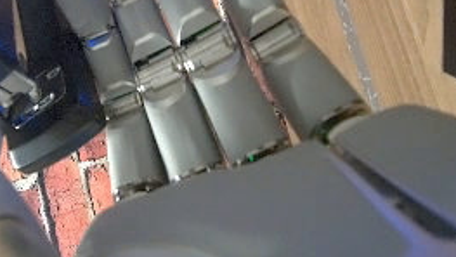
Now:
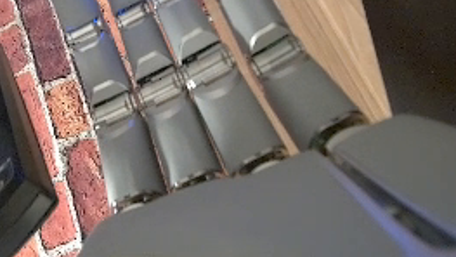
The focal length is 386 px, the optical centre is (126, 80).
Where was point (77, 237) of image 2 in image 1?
hidden
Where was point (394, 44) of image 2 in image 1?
out of view
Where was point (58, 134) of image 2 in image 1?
hidden
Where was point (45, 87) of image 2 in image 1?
out of view
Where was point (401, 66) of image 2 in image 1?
out of view
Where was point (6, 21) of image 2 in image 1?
out of view
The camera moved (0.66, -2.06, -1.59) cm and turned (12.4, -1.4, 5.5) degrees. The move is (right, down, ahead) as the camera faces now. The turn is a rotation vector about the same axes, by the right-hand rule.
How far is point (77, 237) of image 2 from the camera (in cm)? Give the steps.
Match in image 1: hidden, so can't triangulate
Estimated depth ≈ 57.7 cm
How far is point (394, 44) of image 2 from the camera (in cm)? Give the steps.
Match in image 1: out of view, so can't triangulate
Estimated depth ≈ 13.1 cm
